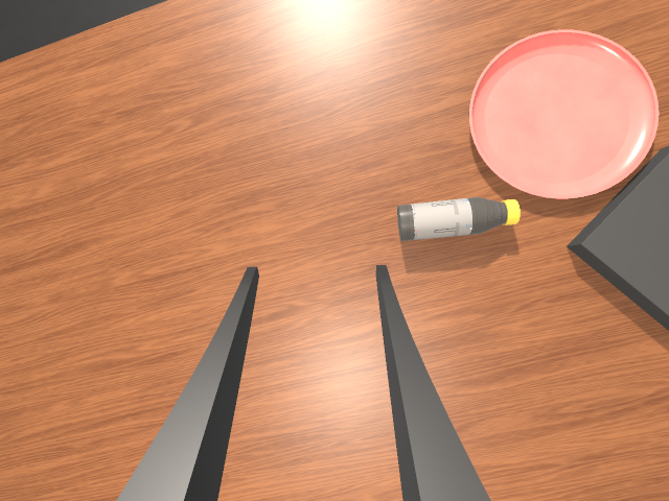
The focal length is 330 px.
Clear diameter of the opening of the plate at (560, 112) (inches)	8.2
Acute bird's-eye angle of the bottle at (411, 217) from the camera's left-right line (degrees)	5
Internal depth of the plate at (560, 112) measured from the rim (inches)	0.5
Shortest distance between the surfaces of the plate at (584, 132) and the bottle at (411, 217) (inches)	0.7
